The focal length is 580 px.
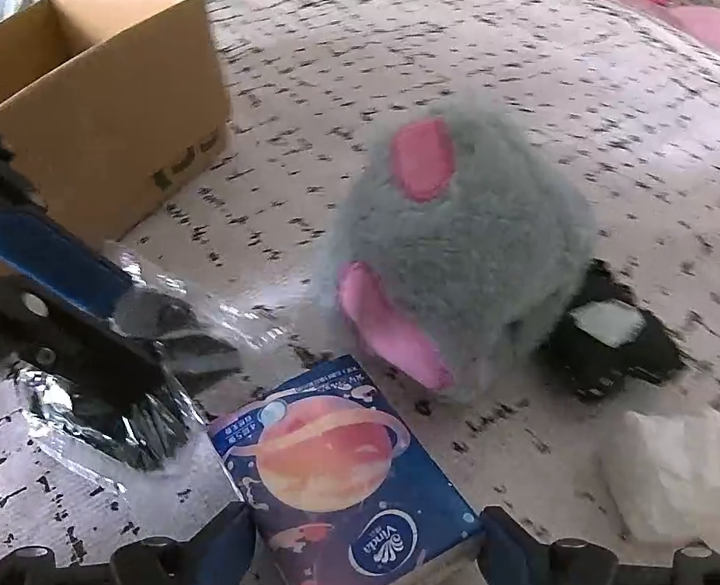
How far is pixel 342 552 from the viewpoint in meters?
0.120

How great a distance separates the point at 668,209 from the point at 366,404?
0.769 feet

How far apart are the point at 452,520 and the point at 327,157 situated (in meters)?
0.246

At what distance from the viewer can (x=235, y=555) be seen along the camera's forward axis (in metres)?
0.110

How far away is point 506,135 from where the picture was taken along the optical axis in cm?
16.0

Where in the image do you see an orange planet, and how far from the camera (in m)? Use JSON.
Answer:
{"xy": [342, 493], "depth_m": 0.130}

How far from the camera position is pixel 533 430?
197mm

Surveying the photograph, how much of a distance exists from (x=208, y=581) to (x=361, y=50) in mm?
421

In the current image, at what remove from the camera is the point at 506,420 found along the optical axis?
0.656 ft

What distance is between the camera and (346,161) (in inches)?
12.77

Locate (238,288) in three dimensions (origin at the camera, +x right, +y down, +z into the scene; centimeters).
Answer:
(-5.3, -0.2, 25.1)

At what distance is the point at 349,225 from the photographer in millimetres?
181

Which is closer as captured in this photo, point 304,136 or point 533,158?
point 533,158

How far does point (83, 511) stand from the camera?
6.90 inches

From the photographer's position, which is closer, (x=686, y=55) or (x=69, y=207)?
(x=69, y=207)

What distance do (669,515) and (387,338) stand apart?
0.107 m

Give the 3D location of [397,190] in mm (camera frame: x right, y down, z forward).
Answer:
(11, -29, 165)

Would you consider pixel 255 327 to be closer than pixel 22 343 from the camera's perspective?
No
